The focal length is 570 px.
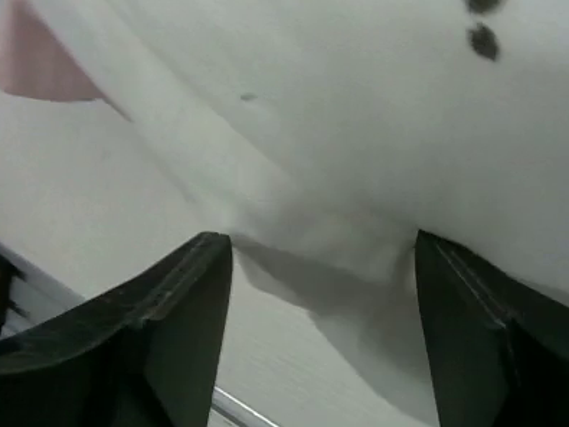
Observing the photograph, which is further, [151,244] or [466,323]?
[151,244]

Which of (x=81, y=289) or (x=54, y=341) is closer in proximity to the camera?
(x=54, y=341)

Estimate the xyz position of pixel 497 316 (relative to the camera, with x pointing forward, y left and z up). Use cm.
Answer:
(8.7, -3.3, -1.6)

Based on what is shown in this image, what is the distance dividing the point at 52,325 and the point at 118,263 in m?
0.311

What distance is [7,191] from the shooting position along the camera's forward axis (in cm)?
43.1

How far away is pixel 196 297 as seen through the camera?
11.4 cm

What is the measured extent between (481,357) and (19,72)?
0.208 meters

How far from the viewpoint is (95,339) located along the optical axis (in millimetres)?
79

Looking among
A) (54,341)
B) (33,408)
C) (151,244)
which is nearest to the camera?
(33,408)

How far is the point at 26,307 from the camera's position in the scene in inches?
17.64

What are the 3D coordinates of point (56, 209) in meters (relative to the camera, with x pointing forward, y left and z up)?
(0.408, 0.159, 0.003)

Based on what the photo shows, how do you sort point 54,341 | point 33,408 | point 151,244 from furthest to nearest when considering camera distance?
point 151,244 → point 54,341 → point 33,408

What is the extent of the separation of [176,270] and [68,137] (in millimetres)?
308

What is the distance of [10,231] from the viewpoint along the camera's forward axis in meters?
0.438

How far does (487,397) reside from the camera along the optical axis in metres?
0.089

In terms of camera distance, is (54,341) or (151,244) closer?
(54,341)

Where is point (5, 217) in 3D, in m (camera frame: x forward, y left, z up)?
(0.438, 0.208, -0.002)

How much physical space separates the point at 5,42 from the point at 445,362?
0.658 ft

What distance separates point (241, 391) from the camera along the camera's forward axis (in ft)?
1.179

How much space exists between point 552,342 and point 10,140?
0.421 metres

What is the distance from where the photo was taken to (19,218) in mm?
431

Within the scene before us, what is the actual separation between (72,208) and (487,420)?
0.359m

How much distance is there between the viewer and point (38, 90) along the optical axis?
0.231 meters
